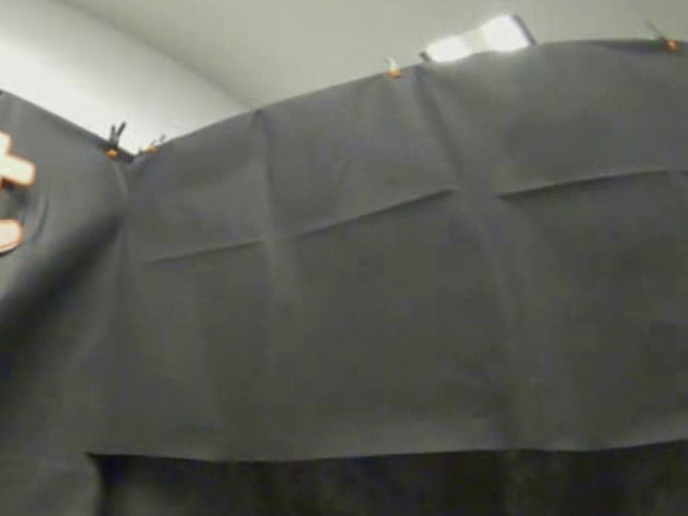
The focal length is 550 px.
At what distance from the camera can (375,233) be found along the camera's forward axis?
0.75m

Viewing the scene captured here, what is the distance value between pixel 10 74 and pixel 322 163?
68.7 centimetres

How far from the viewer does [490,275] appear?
2.135ft

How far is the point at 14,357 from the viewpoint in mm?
690

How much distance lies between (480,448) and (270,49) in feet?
6.54

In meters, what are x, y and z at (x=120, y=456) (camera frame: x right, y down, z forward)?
(-0.350, 0.370, 0.757)

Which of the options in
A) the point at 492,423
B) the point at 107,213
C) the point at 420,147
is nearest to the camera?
the point at 492,423

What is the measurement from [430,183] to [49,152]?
700 mm

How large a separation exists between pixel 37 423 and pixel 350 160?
0.68 m

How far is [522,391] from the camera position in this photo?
1.846ft

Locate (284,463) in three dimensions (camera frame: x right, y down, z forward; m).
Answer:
(-0.067, 0.310, 0.679)

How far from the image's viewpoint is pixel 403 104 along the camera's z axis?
0.85 metres

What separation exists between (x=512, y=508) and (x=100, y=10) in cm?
212.7

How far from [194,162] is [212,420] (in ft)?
1.85

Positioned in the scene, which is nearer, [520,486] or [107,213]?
[520,486]

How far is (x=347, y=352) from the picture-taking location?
0.68 meters

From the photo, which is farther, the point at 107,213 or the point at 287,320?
the point at 107,213

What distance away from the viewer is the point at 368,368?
25.70 inches

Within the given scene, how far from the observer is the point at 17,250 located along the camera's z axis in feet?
2.49

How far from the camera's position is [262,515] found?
0.65 meters

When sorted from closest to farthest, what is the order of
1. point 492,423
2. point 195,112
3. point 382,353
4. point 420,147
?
point 492,423 < point 382,353 < point 420,147 < point 195,112

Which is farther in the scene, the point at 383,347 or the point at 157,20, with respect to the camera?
the point at 157,20

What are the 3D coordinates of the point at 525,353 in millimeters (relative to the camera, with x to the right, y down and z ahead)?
(216, 102, 584)
